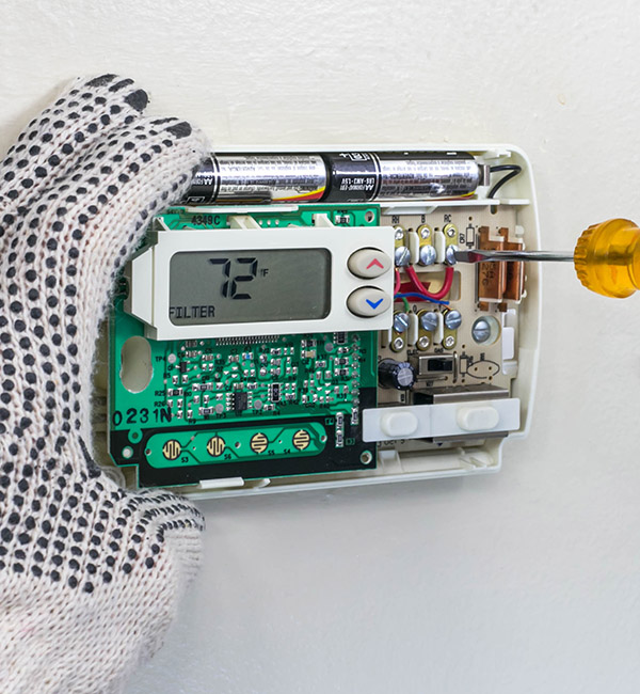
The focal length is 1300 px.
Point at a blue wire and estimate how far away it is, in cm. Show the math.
Pixel: (420, 297)
Opposite edges: (395, 295), (448, 302)
Span in the image = √((448 − 395)² + (302 − 295)²) = 53 px
Physical span ≈ 1.8 cm
Distance = focal length × physical span ÷ span in the image = 1300 × 1.8 ÷ 53 = 44.2 cm
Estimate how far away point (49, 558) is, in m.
0.37
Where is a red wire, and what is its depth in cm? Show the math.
Pixel: (424, 288)
Opposite edges: (411, 281), (450, 286)
Span in the image = √((450 − 411)² + (286 − 281)²) = 39 px
Physical span ≈ 1.3 cm
Distance = focal length × physical span ÷ span in the image = 1300 × 1.3 ÷ 39 = 43.3 cm
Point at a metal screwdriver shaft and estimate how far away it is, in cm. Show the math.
Pixel: (511, 256)
Opposite edges: (453, 254), (573, 256)
Span in the image = √((573 − 453)² + (256 − 254)²) = 120 px
Physical span ≈ 3.9 cm
Distance = focal length × physical span ÷ span in the image = 1300 × 3.9 ÷ 120 = 42.2 cm
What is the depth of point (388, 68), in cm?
44.1
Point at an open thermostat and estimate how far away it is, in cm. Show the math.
Pixel: (326, 321)
Opposite edges: (96, 398), (538, 245)
Span in the image = √((538 − 96)² + (398 − 245)²) = 468 px
Physical span ≈ 15.0 cm
Distance = focal length × physical span ÷ span in the image = 1300 × 15.0 ÷ 468 = 41.7 cm
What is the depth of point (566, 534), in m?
0.49
